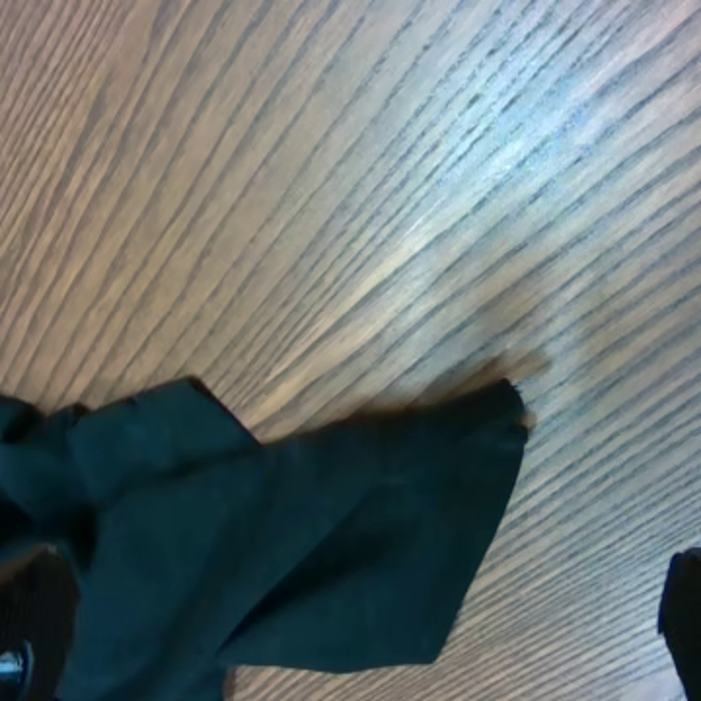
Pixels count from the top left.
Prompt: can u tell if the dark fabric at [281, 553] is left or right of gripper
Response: Left

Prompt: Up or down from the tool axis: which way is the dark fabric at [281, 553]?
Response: Down

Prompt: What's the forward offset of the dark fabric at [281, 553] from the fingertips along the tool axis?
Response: 10.6 cm

